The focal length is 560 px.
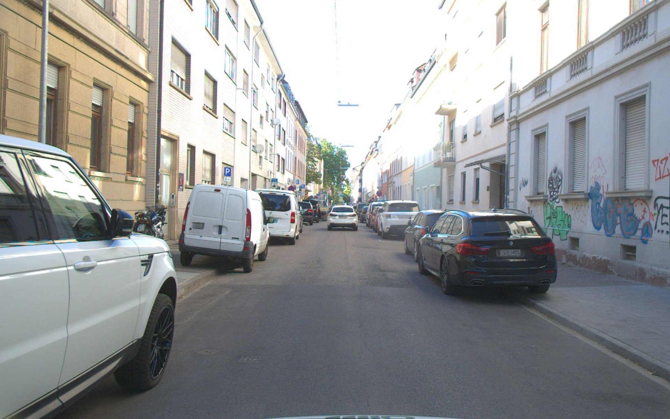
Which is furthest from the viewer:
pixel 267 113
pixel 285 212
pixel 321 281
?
pixel 267 113

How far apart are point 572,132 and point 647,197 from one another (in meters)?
4.21

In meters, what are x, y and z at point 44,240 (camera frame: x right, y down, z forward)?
(-1.47, 0.16, 2.79)

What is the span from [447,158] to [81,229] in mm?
27780

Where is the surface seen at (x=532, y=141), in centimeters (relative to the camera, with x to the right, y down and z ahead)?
(612, -196, 1796)

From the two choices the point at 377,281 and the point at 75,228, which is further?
the point at 377,281

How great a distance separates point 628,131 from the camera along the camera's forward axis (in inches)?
481

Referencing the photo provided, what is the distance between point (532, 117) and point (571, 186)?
3.76 m

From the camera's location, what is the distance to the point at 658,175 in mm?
10765

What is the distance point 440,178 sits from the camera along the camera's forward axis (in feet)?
114

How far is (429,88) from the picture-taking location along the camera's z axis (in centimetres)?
4007

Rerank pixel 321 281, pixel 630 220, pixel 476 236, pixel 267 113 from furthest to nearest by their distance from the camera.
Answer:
pixel 267 113 > pixel 630 220 > pixel 321 281 > pixel 476 236

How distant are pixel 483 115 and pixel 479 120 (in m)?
1.13

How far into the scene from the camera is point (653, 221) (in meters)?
11.0

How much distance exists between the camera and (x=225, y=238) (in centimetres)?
1219

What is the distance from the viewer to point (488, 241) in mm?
9190

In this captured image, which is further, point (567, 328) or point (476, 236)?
point (476, 236)

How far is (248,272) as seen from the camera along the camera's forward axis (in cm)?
1263

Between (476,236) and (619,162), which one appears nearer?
(476,236)

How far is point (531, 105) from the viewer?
17993 mm

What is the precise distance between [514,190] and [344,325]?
13856 millimetres

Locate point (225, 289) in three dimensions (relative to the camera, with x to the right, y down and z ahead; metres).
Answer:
(-2.07, 1.42, 10.13)

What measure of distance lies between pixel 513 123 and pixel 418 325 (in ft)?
46.2
